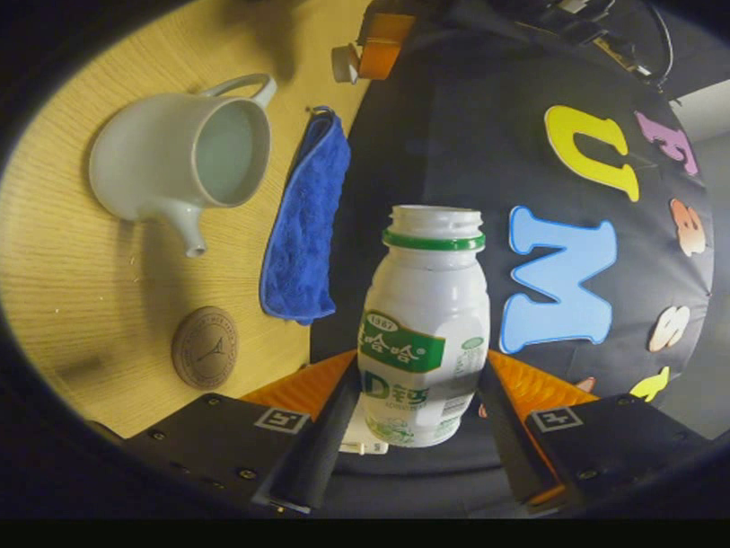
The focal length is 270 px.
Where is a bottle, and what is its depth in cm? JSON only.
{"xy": [425, 323], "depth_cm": 9.9}
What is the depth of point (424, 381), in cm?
10.5
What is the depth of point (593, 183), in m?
0.484
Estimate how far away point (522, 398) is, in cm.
8.8
